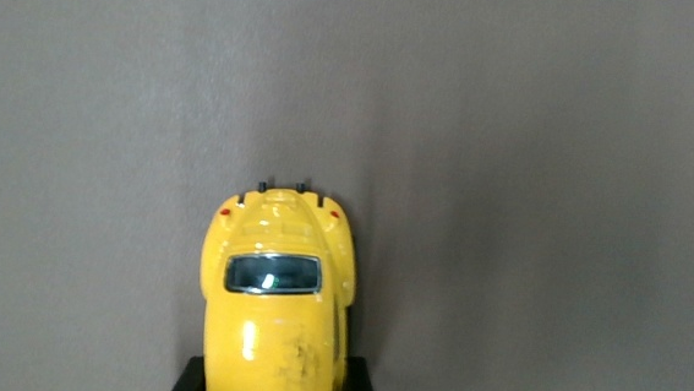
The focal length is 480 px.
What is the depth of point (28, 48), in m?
0.14
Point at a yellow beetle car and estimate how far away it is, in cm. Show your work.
Location: (279, 245)
Endpoints: (205, 337), (345, 337)
Size in pixels = 345 - 205 = 140 px
Actual size ≈ 4.0 cm
Distance from the camera = focal length · actual size / size in pixels = 480 · 4.0 / 140 = 13.7 cm
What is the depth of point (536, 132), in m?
0.14
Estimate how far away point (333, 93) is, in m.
0.14
